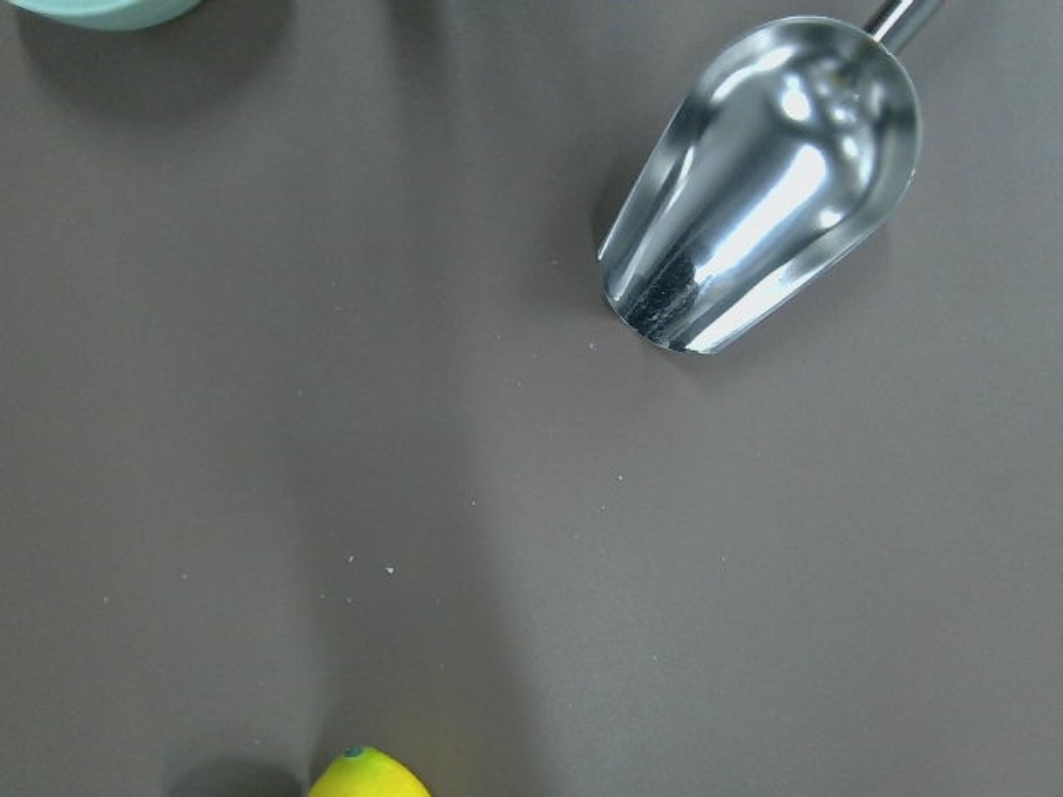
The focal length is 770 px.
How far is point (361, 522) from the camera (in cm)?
37.1
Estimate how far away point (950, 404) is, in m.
0.359
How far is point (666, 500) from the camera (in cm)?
36.5
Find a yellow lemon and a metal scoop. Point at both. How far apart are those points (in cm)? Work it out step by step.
Yellow lemon: pixel (362, 772), depth ~ 33.9 cm
Metal scoop: pixel (788, 153), depth ~ 33.5 cm
Gap in the image plane ~ 33.0 cm
Depth gap = 33.9 - 33.5 = 0.4 cm
Distance = sqrt(gap in the image plane**2 + depth gap**2) = sqrt(33.0**2 + 0.4**2) = 33.0 cm
